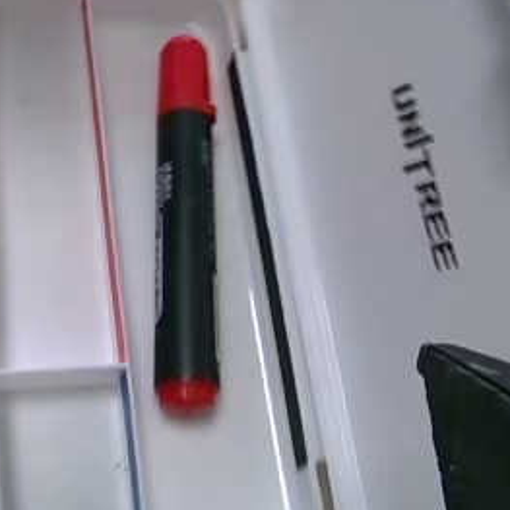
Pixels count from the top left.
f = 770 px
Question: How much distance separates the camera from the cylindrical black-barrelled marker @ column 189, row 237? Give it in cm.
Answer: around 22.4 centimeters

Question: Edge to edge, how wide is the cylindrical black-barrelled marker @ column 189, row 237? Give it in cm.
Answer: around 1.7 centimeters

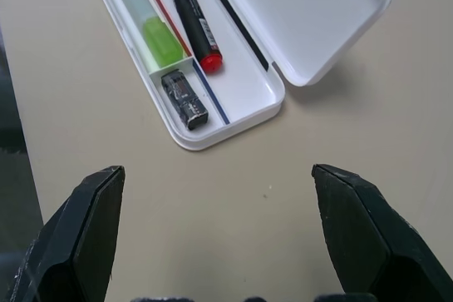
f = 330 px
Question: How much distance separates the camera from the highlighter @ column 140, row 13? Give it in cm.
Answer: around 26.1 centimeters

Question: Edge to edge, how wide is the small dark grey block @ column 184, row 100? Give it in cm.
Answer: around 1.8 centimeters

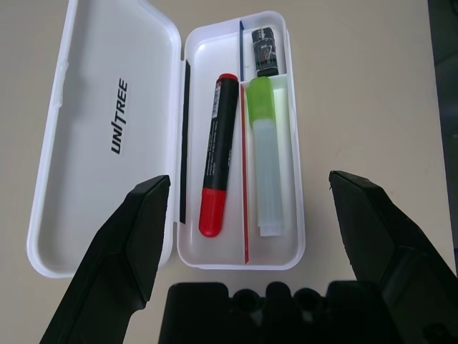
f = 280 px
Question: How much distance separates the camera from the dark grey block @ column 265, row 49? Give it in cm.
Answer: around 22.6 centimeters

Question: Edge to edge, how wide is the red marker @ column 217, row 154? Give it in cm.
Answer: around 1.7 centimeters

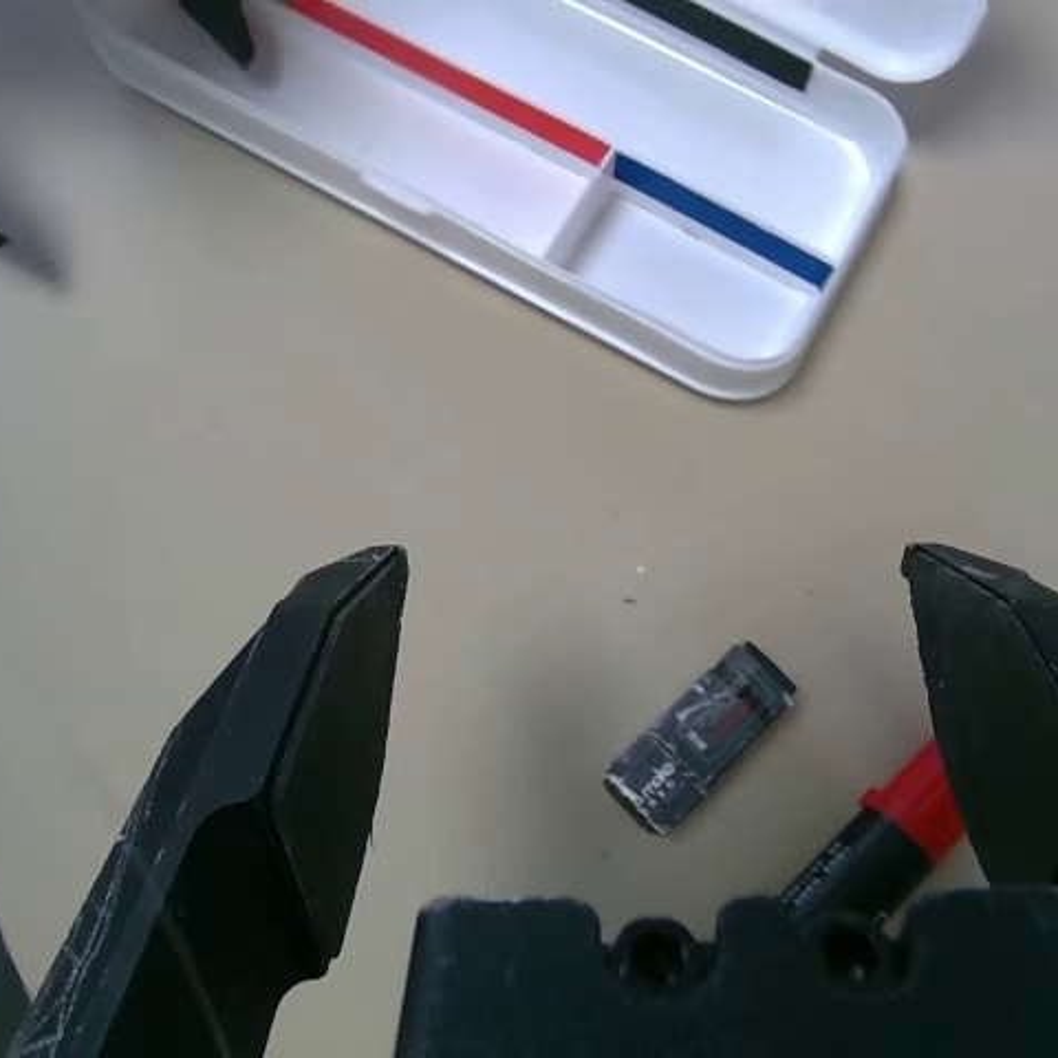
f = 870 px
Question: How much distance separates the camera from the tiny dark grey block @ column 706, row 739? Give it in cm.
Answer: around 18.5 centimeters

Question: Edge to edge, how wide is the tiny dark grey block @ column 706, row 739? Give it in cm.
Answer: around 1.8 centimeters

